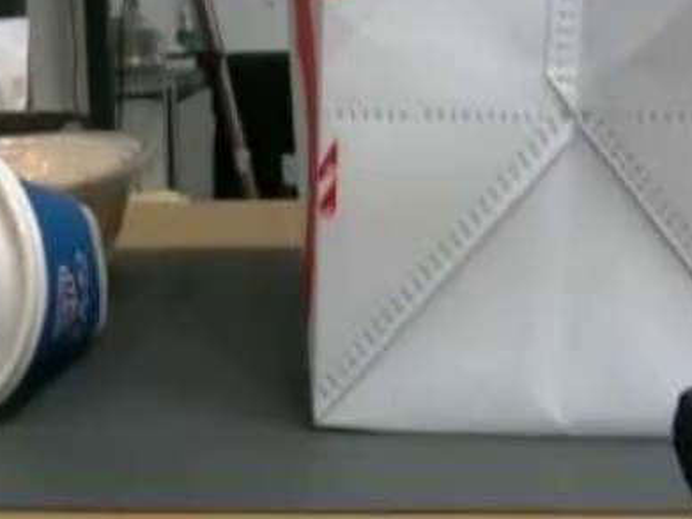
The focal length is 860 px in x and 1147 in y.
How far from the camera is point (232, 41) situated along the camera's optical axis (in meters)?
2.65

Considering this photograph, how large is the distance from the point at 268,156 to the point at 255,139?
0.192 feet

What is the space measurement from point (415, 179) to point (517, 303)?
5.3 cm

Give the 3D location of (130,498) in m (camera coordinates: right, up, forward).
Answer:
(-0.075, -0.062, 0.286)

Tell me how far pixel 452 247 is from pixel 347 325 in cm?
4.4

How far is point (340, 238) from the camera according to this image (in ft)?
1.06

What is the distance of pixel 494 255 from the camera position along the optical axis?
12.94 inches

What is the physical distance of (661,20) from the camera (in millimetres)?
320

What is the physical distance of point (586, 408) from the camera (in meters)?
0.34

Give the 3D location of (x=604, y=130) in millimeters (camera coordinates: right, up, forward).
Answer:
(91, 34, 326)

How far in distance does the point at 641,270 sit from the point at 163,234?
18.58 inches

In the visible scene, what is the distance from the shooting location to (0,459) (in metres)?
0.31

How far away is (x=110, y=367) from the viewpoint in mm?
412

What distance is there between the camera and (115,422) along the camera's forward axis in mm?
351

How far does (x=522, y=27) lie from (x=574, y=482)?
0.399 feet

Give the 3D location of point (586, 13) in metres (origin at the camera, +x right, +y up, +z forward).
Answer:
(0.083, 0.064, 0.322)

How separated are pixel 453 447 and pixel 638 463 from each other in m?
0.07

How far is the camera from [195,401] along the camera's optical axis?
1.223 feet
